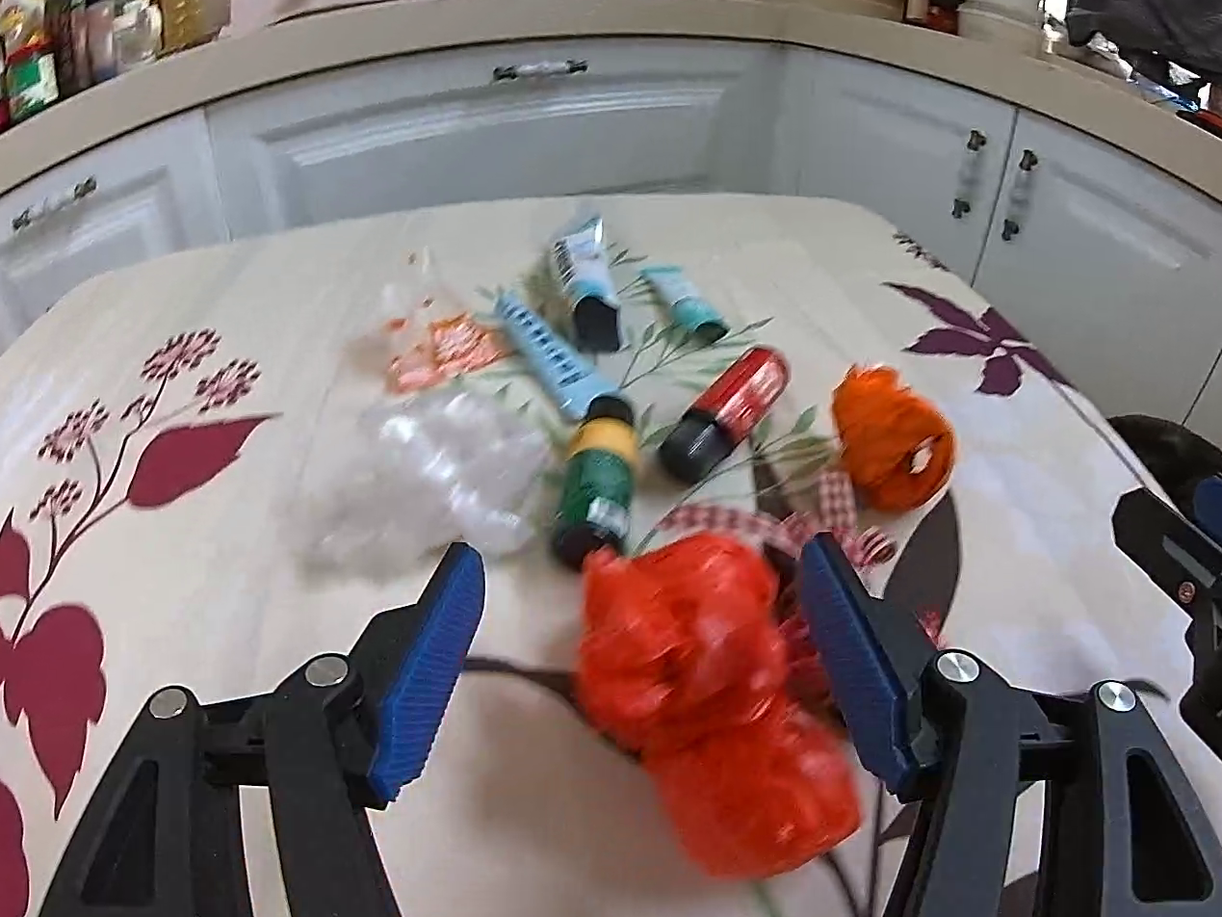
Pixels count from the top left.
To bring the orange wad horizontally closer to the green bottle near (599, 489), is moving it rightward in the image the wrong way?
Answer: yes
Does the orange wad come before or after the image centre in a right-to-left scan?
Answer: before
